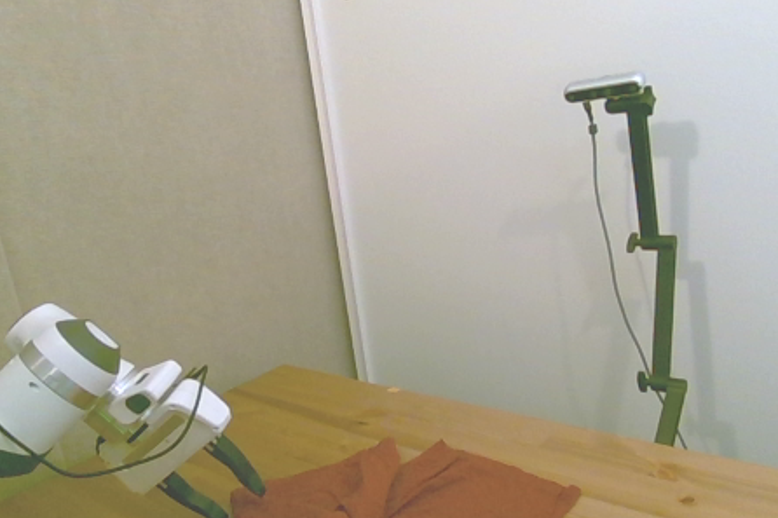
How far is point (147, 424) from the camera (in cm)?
83.0
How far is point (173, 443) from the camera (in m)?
0.838
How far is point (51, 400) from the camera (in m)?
0.707
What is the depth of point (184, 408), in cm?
79.8
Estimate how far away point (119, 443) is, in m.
0.861
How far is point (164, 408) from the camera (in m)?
0.805
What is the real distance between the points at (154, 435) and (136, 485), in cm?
9.8
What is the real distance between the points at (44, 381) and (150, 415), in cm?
13.9
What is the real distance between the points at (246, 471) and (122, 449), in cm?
15.9
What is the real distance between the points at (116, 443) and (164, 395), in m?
0.121
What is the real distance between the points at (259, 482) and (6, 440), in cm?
29.7
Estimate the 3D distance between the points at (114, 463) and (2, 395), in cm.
21.9
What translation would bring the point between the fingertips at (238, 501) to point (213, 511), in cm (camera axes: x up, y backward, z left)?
-1.8, -1.3, 3.5
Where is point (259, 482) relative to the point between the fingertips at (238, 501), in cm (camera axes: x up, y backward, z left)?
3.1, 2.1, -3.1
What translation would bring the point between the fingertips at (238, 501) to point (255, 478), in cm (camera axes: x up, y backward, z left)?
3.6, 2.3, -2.7
